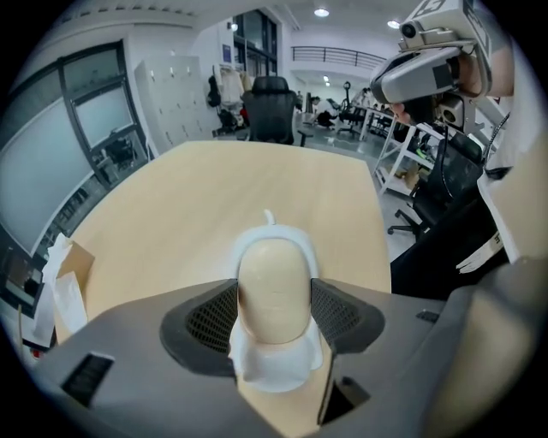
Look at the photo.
Question: Camera distance of the point at (158, 185) in mm? A rough figure will do. Answer in a sentence.
Answer: I'd say 324 millimetres.

Question: Range to the point at (157, 220) in mm? A rough figure will do. Tell me briefly.
Answer: Maybe 225 millimetres.

Question: Depth estimate for the point at (210, 119), please. Report lengths in mm. A rough figure will do. Tell me briefly.
Answer: About 2122 millimetres from the camera.

Question: Which of these two is further from the camera: the point at (177, 232), the point at (294, 175)? Answer in a sentence.
Answer: The point at (294, 175) is further away.

Question: What's the depth to the point at (199, 188) in mm? A rough figure will do. Answer in a sentence.
Answer: I'd say 296 millimetres.

Question: What's the distance to the point at (263, 147) from the camera position in mm? A rough figure will do. Tell me briefly.
Answer: Approximately 482 millimetres.

